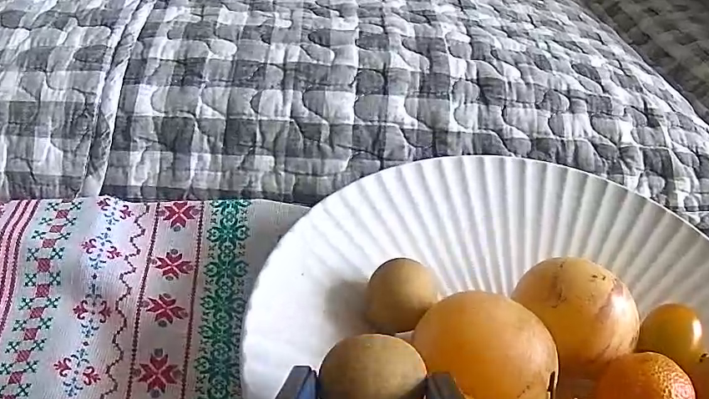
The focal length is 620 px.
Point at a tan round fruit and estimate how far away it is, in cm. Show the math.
Position in the image: (479, 338)
Edges: (430, 309), (553, 389)
Size in the image = √((553 − 430)² + (389 − 309)²) = 147 px
Physical size ≈ 4.7 cm
Distance = focal length × physical size / size in the image = 620 × 4.7 / 147 = 19.8 cm
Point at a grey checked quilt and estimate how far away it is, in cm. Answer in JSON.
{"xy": [187, 40], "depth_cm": 30.2}
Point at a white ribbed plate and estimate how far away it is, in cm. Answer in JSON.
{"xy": [474, 217], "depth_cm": 26.1}
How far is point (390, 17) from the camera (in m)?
0.336
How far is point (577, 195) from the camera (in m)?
0.270
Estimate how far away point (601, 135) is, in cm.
30.3
